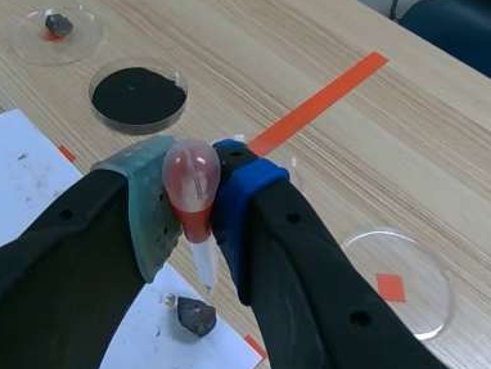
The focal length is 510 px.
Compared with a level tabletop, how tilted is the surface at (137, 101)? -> around 2 deg
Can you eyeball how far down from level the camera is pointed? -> around 55 deg
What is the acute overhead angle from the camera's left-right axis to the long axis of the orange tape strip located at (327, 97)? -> around 46 deg
